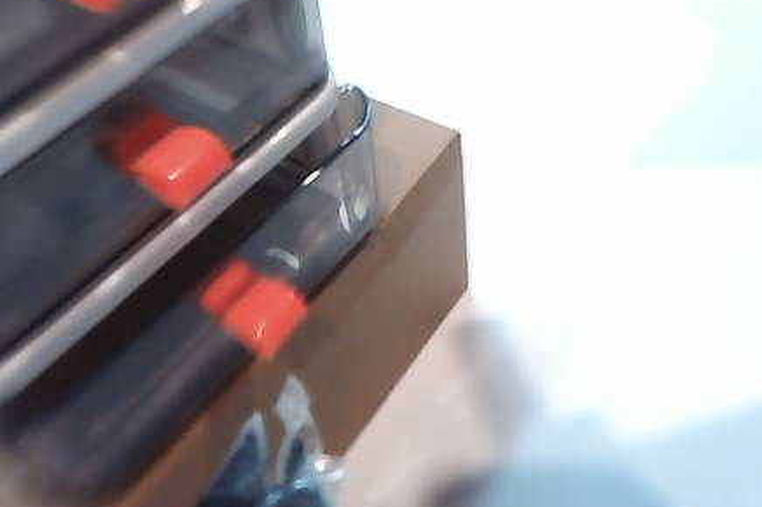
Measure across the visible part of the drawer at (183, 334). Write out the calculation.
True span ≈ 12.1 cm
Endpoints: (28, 475), (373, 163)
Span in the image = √((373 - 28)² + (475 - 163)²) = 465 px
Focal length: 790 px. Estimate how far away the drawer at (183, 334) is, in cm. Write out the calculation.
Depth = focal length · true span / span in the image = 790 · 12.1 / 465 = 20.6 cm
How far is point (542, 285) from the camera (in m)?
0.34
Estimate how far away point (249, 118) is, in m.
0.20
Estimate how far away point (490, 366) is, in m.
0.31
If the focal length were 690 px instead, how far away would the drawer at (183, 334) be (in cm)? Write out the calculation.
Depth = focal length · true span / span in the image = 690 · 12.1 / 465 = 18.0 cm
